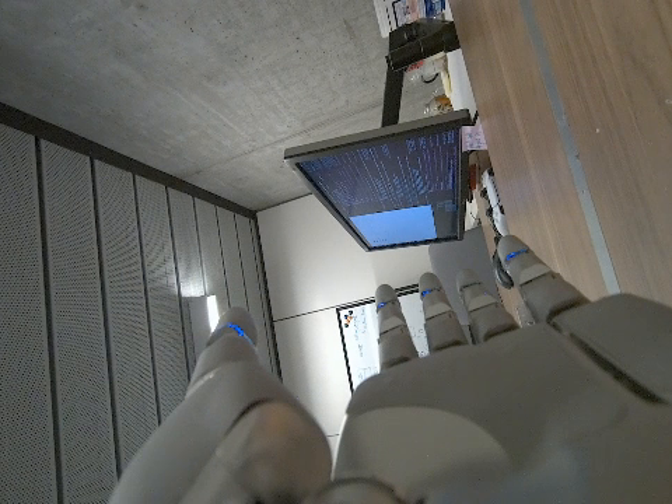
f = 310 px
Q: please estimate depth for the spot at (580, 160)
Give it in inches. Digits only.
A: 8.8
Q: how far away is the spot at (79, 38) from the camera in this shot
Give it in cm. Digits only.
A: 114.0
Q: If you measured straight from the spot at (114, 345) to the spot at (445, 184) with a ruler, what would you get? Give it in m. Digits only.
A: 1.517
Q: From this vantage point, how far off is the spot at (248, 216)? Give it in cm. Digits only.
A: 261.3
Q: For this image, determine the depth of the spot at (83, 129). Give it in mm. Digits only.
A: 1526
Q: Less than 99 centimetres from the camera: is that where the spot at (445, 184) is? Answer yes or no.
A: Yes.
